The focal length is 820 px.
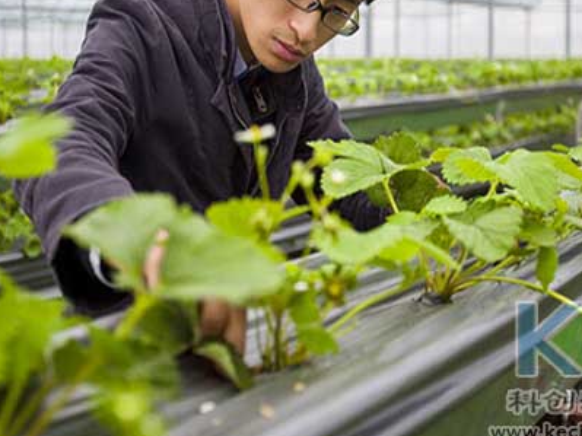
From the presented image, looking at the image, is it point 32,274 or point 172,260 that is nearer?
point 172,260

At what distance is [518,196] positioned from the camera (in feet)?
3.64

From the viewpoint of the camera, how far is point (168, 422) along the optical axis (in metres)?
0.68

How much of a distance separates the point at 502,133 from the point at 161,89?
16.4 feet

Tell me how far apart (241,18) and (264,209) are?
0.81 metres

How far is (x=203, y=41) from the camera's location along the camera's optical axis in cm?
138

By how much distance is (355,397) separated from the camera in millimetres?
691

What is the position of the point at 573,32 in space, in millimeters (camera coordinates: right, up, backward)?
(8755, 5742, -25642)

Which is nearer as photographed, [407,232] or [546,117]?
[407,232]

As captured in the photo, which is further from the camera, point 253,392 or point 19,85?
point 19,85

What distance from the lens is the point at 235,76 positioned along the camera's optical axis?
139cm

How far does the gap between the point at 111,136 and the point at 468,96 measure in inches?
178

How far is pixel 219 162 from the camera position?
1.44m

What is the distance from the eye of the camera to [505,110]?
6.06m

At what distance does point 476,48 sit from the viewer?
25.3 metres

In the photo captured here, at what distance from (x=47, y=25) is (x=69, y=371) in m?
24.5

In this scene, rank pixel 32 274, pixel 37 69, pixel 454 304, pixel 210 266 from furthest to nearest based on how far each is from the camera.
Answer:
pixel 37 69 > pixel 32 274 > pixel 454 304 > pixel 210 266

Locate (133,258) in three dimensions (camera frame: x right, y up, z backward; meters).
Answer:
(-0.10, -0.03, -0.54)

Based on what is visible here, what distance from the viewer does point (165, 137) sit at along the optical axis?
1.38m

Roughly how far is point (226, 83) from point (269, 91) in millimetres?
94

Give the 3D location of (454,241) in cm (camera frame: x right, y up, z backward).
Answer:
(22, -3, -111)

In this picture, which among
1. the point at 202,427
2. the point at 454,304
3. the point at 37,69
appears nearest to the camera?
the point at 202,427

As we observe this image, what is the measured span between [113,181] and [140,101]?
464 millimetres
